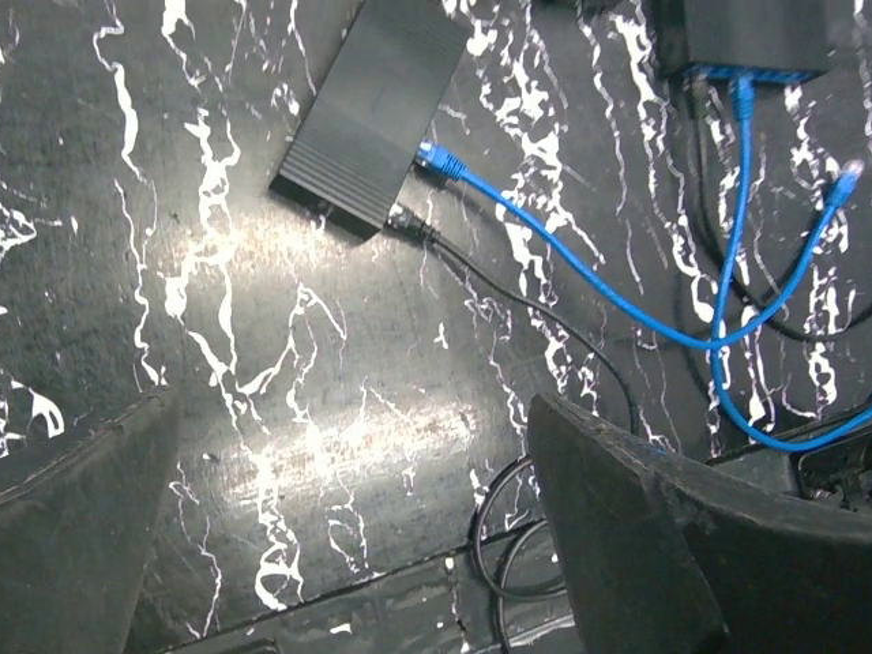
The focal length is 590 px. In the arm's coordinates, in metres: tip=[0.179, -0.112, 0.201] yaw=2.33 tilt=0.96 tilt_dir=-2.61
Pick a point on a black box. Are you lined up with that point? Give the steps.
Black box: at (722, 37)
Spot straight below the gripper: (251, 380)
Offset right in the picture ≈ 0.327 m
Offset up in the picture ≈ 0.244 m
Picture right, in the arm's axes = (cos(yaw), sin(yaw)) = (cos(2.33), sin(2.33)) = (-0.688, 0.725)
Picture up, in the arm's axes = (-sin(yaw), cos(yaw)) = (-0.725, -0.688)
Move = offset right · picture right + offset up · picture up = 0.327 · (-0.688, 0.725) + 0.244 · (-0.725, -0.688) = (-0.402, 0.069) m
Target = tip + move = (0.179, -0.112) + (-0.402, 0.069) = (-0.223, -0.043) m
Distance to move = √((-0.402)² + 0.069²) = 0.408 m
Lined up (within 0.02 m)? 0.408 ≥ 0.02, so no
